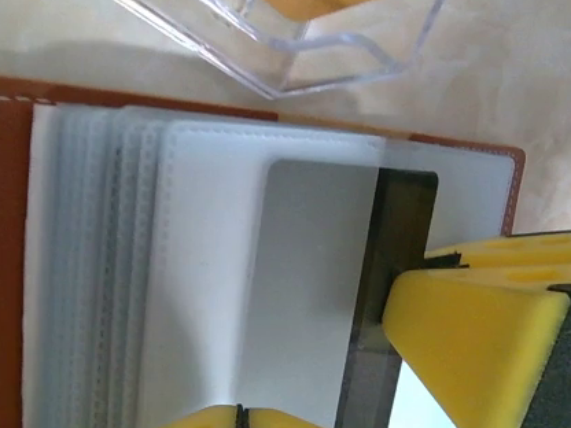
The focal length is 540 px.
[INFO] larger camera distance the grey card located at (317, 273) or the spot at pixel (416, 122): the spot at pixel (416, 122)
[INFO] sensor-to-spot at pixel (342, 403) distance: 126 mm
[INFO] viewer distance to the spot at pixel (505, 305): 99 mm
